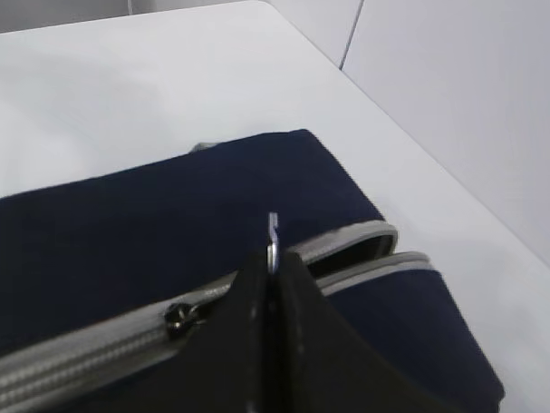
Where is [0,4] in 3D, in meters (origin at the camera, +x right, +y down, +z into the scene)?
(-0.557, -0.409, 0.890)

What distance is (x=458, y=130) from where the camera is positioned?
48.5 cm

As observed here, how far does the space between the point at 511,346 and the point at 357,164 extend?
22.8 centimetres

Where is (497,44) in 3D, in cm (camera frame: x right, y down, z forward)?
(20.9, -15.1, 41.3)

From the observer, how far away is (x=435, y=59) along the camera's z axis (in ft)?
1.559

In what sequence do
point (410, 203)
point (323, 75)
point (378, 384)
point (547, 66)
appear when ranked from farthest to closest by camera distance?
point (323, 75), point (410, 203), point (547, 66), point (378, 384)

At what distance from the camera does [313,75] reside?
1.951 ft

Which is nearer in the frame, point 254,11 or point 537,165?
point 537,165

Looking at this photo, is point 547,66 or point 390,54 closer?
point 547,66

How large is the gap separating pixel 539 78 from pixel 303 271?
391mm

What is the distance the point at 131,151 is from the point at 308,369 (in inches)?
16.94

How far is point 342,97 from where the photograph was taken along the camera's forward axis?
574mm

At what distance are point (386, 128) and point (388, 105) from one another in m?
0.033

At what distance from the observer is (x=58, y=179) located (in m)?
0.422

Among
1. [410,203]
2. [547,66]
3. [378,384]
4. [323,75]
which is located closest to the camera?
[378,384]

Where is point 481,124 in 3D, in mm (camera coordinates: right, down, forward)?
(213, -84, 459)

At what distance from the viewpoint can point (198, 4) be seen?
867mm

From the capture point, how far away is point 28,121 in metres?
0.464

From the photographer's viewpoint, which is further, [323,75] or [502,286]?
[323,75]

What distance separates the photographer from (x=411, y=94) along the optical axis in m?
0.519

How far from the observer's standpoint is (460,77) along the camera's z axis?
0.459 meters

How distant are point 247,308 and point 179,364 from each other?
2.0cm

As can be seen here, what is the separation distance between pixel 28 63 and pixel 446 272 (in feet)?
1.705
